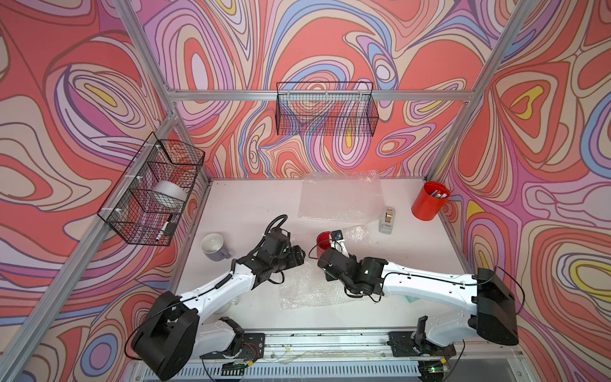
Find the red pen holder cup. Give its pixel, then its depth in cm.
(428, 204), 98.8 cm
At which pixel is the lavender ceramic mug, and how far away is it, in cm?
(214, 251), 87.3 cm
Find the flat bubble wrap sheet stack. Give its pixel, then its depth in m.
(357, 194), 1.147 m
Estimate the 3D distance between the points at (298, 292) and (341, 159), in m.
0.672
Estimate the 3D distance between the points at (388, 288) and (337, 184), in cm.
73.8
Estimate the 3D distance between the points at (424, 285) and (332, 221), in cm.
59.7
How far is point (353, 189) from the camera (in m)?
1.177
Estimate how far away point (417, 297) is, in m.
0.501
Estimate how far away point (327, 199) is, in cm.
113.6
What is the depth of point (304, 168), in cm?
122.8
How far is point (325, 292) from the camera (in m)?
0.862
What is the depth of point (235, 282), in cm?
53.9
